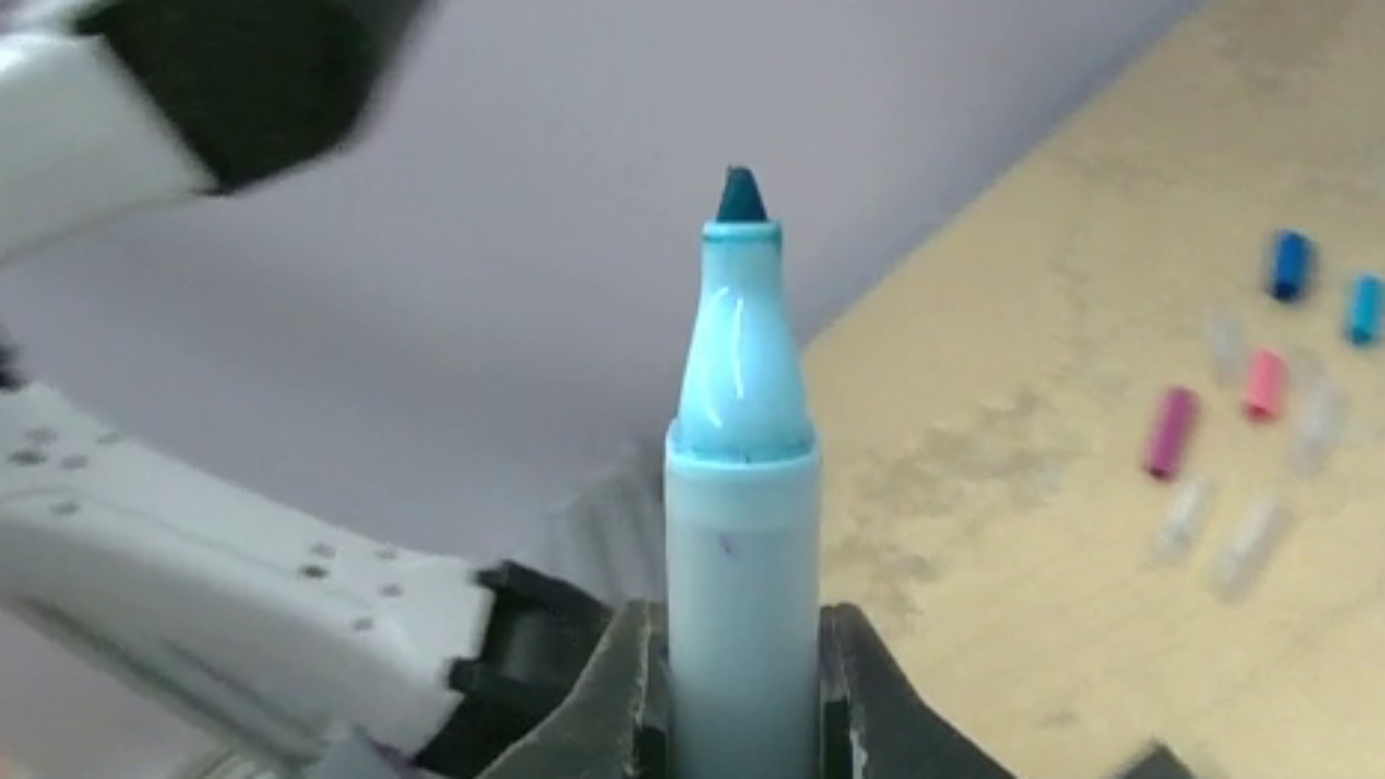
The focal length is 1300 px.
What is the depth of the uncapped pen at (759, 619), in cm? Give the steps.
Real size ≈ 1.3 cm
Opposite edges: (667, 619), (818, 619)
Apparent size = 818 - 667 = 151 px
Distance = focal length * real size / apparent size = 1300 * 1.3 / 151 = 11.2 cm
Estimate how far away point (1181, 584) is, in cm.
50.4
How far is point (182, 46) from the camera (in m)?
0.31
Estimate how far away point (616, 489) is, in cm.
81.5
